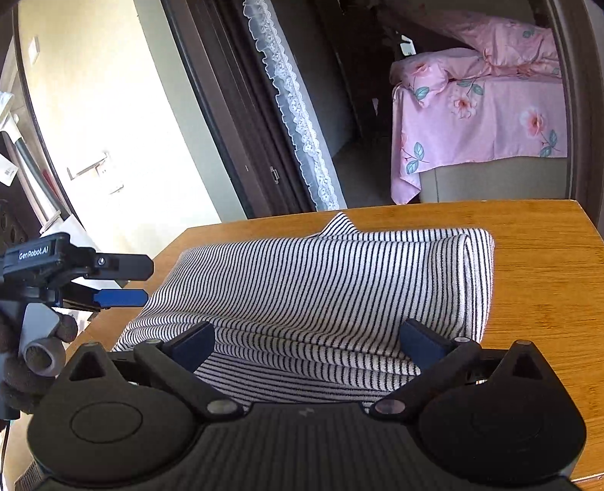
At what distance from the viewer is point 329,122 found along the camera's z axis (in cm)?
234.3

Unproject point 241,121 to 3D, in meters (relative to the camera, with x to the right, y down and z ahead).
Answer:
(-0.134, -0.274, 0.576)

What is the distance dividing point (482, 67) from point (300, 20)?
1966 millimetres

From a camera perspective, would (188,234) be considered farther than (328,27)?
No

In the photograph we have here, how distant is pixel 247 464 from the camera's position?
39mm

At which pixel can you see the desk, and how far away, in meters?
(543, 273), 0.152 meters

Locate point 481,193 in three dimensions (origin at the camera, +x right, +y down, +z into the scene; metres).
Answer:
(0.744, -0.224, 0.996)

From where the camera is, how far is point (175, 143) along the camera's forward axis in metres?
0.516

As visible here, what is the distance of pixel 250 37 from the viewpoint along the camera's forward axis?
0.603 metres

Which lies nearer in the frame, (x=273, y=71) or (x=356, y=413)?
(x=356, y=413)

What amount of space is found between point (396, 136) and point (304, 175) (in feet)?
1.597

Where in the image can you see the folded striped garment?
[314,288]

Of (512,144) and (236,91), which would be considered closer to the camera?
(236,91)

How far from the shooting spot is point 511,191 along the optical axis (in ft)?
3.043

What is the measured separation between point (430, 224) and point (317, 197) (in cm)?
62.0

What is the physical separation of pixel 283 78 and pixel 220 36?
0.220 metres

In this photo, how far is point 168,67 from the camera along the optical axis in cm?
45.4

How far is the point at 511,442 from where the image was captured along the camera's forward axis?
3.4 centimetres

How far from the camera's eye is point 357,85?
265.9 cm
